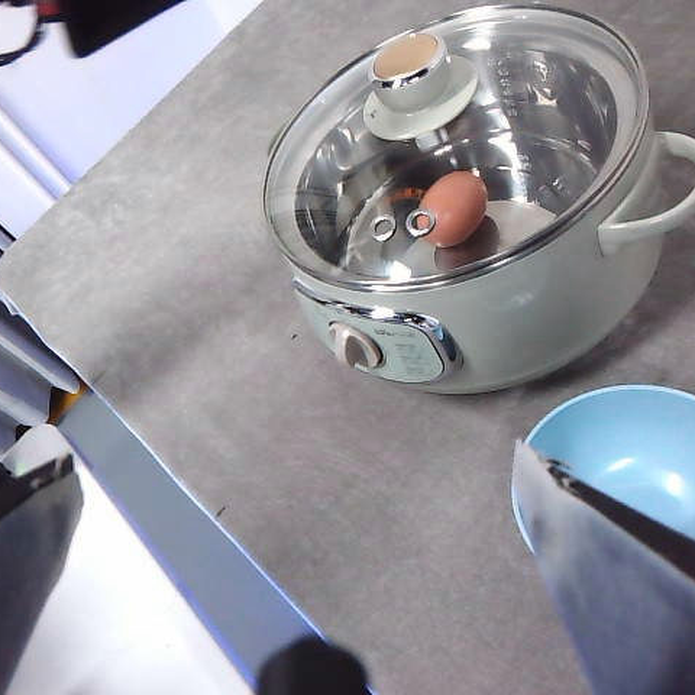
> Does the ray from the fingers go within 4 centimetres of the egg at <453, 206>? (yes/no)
no
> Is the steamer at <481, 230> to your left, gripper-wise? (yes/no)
no
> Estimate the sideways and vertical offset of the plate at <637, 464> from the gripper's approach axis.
19.0 centimetres right, then 12.5 centimetres down
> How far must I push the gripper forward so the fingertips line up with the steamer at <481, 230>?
36.4 centimetres
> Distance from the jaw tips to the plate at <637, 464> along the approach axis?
20.6 centimetres
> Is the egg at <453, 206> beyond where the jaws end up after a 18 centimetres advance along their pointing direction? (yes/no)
yes
